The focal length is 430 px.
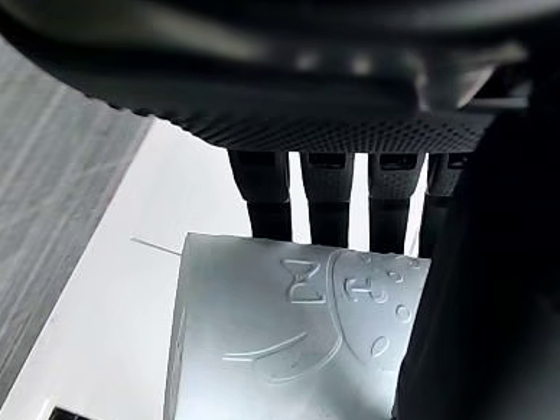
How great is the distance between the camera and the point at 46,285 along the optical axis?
43.63 inches

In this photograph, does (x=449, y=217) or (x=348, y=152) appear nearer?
(x=449, y=217)

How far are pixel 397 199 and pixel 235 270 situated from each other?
53 millimetres

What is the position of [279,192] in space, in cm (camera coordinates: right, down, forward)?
(0.0, -0.5, 13.5)

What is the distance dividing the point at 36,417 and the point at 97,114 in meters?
0.71

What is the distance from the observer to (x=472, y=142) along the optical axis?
0.244 ft

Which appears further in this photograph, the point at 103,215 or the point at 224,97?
the point at 103,215

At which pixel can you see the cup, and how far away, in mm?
(264, 357), 101 mm

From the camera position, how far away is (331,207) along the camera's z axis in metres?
0.14

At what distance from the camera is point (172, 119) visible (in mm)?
78

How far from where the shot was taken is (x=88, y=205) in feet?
3.82

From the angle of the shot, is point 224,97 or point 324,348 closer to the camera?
point 224,97

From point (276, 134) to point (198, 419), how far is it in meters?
0.07

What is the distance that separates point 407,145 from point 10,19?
5.7cm

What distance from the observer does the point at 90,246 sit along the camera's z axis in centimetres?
117.9

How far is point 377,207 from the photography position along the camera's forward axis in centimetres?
13.4

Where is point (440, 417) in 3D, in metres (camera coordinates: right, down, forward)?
(0.021, 0.027, 0.051)

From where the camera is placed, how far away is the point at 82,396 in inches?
41.21
